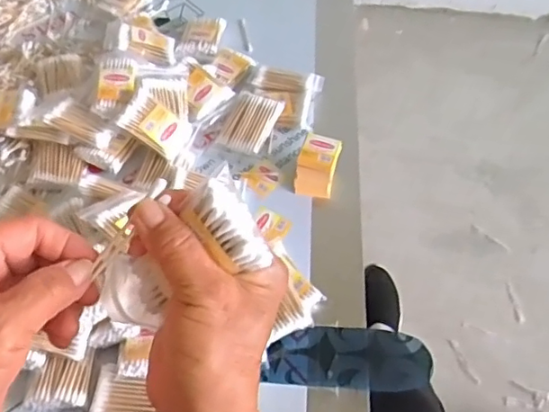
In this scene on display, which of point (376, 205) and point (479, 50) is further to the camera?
point (479, 50)

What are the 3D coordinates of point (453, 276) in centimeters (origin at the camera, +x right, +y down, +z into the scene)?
(35.4, 14.0, 111.7)

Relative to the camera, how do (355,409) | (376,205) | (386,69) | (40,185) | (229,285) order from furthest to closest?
(386,69)
(376,205)
(40,185)
(355,409)
(229,285)

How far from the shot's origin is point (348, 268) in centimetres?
59.4

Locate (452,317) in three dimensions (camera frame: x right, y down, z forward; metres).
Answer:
(0.338, 0.213, 1.072)

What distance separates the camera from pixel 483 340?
1041 mm

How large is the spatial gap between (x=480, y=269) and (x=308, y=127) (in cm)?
61.0

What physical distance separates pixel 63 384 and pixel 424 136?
1.012 metres

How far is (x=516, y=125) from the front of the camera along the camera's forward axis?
53.53 inches

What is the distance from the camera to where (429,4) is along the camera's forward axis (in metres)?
1.594

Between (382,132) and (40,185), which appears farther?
(382,132)

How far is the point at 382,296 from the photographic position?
104.5 cm

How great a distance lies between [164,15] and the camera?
32.43 inches

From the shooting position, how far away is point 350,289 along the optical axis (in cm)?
57.8

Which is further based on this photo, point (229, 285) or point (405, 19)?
point (405, 19)

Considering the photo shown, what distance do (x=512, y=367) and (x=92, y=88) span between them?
2.769 ft

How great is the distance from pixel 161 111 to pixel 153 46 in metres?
0.129

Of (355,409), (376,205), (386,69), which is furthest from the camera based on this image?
(386,69)

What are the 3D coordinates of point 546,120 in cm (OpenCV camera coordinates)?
(65.6, -20.7, 135.8)

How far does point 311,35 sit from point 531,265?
26.37 inches

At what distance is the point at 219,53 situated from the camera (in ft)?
2.473

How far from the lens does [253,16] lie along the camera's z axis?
0.836 m

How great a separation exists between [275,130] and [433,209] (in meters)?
0.603
